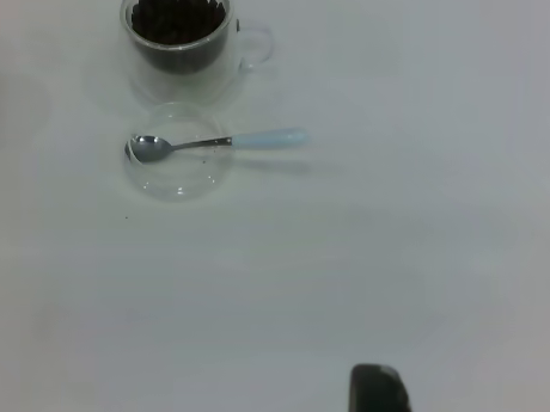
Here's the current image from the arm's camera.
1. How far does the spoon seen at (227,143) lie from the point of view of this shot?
The distance between the lens and the spoon seen at (227,143) is 0.582 m.
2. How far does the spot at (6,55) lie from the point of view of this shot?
The distance between the lens and the spot at (6,55) is 0.631 m.
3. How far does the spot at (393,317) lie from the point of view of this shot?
The distance between the lens and the spot at (393,317) is 0.504 m.
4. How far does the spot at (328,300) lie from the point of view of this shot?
The distance between the lens and the spot at (328,300) is 0.510 m.
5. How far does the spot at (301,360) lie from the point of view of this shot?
The distance between the lens and the spot at (301,360) is 0.485 m.
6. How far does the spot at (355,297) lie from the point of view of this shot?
The distance between the lens and the spot at (355,297) is 0.511 m.
